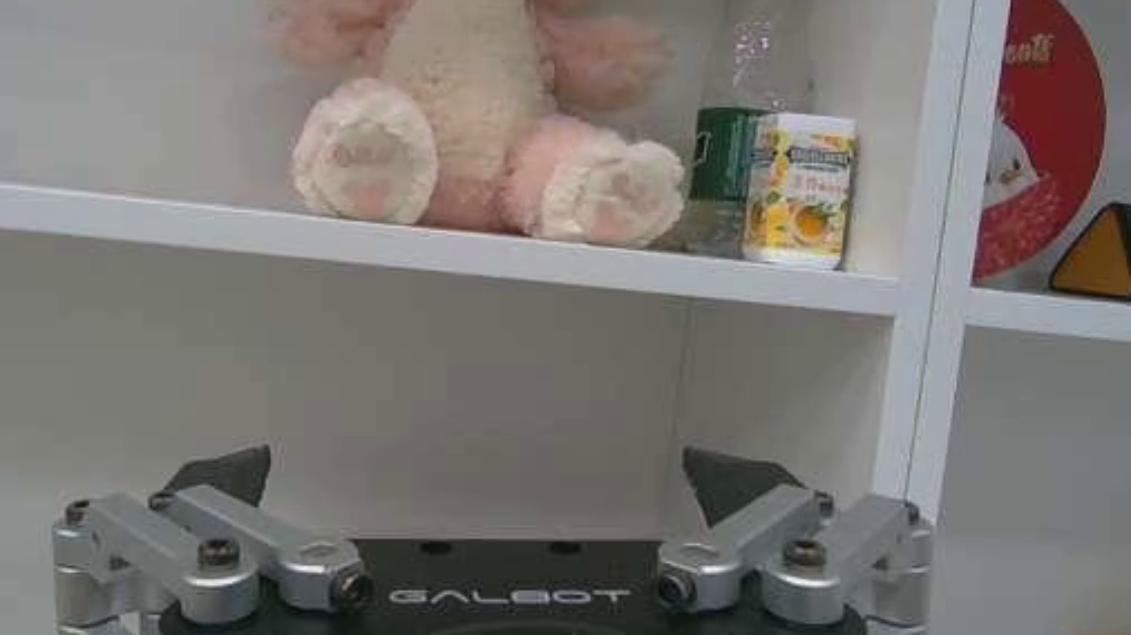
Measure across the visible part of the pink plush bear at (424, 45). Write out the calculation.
Actual size ≈ 19.0 cm
Edge pixels: (303, 64), (608, 17)
Apparent size = √((608 − 303)² + (64 − 17)²) = 309 px
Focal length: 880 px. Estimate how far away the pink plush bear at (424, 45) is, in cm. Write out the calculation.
Depth = focal length × actual size / apparent size = 880 × 19.0 / 309 = 54.1 cm
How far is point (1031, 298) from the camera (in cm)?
43.0
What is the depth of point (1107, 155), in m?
0.686
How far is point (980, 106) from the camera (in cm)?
41.7
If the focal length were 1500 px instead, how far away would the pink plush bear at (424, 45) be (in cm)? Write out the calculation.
Depth = focal length × actual size / apparent size = 1500 × 19.0 / 309 = 92.2 cm
